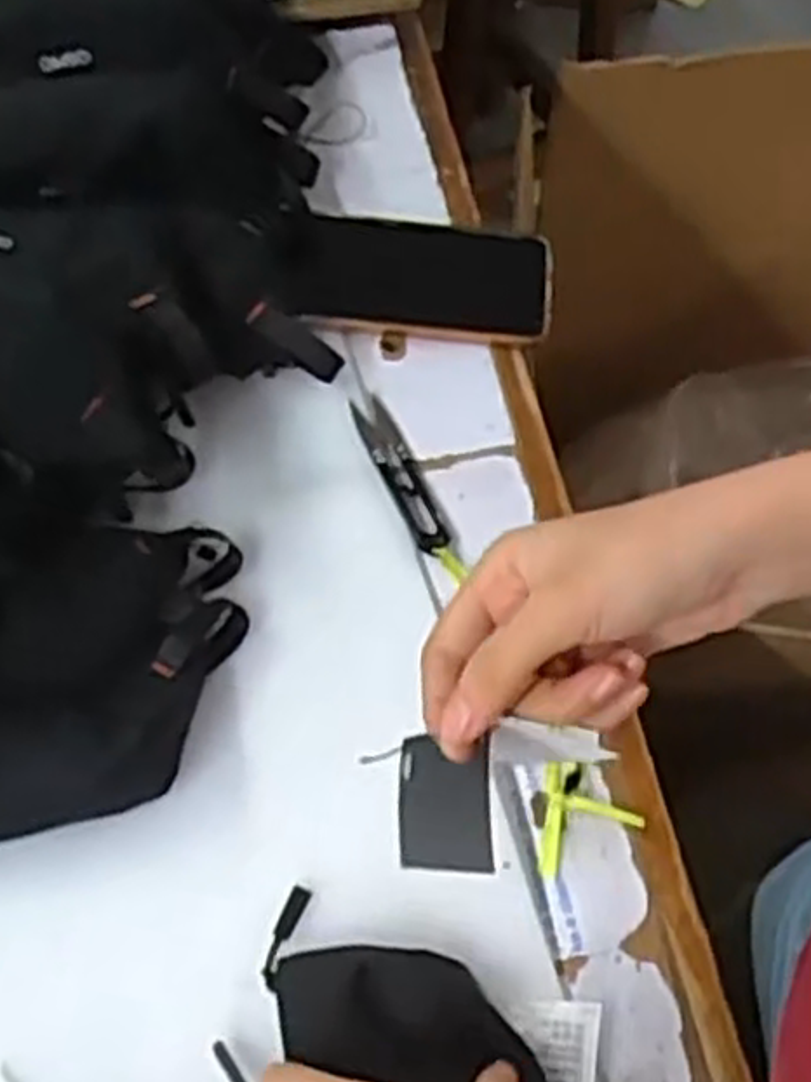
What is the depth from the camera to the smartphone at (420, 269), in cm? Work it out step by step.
Opposite edges: (290, 268), (551, 293)
Physical size parallel to the image plane ~ 14.9 cm
Size in pixels = sqrt((551 - 290)**2 + (293 - 268)**2) = 262 px
Focal length ~ 1200 px
Depth = focal length * physical size / size in pixels = 1200 * 14.9 / 262 = 68.2 cm
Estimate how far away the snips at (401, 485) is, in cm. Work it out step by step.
Opposite edges: (353, 400), (435, 557)
Physical size parallel to the image plane ~ 9.3 cm
Size in pixels = sqrt((435 - 353)**2 + (557 - 400)**2) = 177 px
Depth = focal length * physical size / size in pixels = 1200 * 9.3 / 177 = 63.1 cm
